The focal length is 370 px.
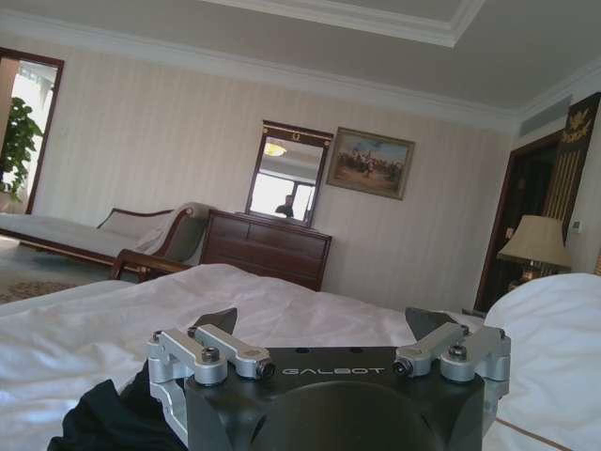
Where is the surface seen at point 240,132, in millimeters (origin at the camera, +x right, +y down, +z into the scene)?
(-612, -972, 3721)

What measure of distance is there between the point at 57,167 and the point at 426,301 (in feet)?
13.076

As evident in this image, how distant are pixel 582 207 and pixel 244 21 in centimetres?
279.6

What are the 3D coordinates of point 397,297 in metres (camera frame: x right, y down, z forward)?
(0.938, 0.662, 3.626)

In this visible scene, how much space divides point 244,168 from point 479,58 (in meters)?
2.237

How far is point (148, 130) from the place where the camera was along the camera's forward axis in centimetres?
377.2

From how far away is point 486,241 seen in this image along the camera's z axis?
357.4cm

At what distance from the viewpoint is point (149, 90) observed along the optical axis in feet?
12.369

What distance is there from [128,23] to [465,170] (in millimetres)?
3495

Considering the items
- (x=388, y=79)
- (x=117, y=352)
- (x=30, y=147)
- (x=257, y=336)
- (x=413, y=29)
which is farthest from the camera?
(x=30, y=147)

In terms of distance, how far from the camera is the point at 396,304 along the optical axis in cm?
362.9

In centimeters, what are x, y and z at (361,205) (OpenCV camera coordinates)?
(58.3, -24.1, 365.4)

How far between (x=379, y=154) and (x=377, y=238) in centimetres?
82.0

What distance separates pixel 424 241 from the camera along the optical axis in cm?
361.3

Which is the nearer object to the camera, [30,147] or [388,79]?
[388,79]

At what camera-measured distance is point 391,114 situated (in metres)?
3.630

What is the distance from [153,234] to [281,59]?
201.5 centimetres

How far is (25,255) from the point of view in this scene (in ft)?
11.097

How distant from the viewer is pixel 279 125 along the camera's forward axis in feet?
11.884

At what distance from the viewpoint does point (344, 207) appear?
3664mm

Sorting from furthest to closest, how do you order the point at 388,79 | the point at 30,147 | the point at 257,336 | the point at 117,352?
the point at 30,147 > the point at 388,79 > the point at 257,336 > the point at 117,352

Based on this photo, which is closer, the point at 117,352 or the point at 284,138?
the point at 117,352

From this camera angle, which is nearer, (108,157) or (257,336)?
(257,336)
